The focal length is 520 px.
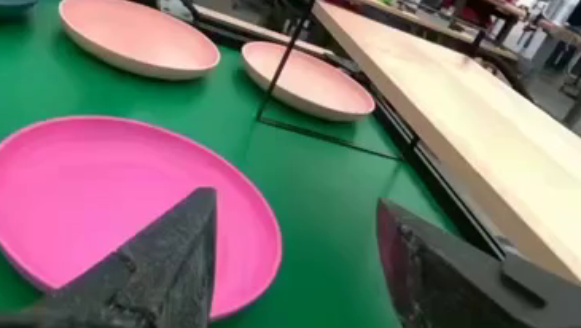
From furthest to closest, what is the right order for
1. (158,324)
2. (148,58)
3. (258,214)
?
(148,58) → (258,214) → (158,324)

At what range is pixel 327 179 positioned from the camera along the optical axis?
0.52 m

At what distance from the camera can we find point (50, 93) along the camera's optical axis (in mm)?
425

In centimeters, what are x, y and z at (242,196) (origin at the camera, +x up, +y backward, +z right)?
(-2.4, -39.2, -3.7)

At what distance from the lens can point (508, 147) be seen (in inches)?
12.54

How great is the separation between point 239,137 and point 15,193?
25.1cm

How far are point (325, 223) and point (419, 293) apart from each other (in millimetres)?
363

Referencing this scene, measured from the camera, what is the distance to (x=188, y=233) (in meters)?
0.08

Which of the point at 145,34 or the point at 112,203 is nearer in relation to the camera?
the point at 112,203

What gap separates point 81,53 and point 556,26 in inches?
132.77

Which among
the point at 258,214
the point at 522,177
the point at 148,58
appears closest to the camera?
the point at 522,177

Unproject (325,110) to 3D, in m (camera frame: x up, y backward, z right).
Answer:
(0.065, -0.622, 0.040)

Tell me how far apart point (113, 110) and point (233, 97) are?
0.571 feet

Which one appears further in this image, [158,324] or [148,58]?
[148,58]

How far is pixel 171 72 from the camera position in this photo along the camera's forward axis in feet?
1.73

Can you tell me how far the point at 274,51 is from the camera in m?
0.73

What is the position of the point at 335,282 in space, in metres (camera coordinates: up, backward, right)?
(-0.085, -0.384, 0.031)

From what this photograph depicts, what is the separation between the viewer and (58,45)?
20.09 inches

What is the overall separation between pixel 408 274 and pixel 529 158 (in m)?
0.25

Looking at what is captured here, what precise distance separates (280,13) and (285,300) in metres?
2.95

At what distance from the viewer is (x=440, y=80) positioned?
416 mm

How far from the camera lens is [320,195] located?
0.49 m

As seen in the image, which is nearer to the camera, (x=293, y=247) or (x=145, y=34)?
(x=293, y=247)
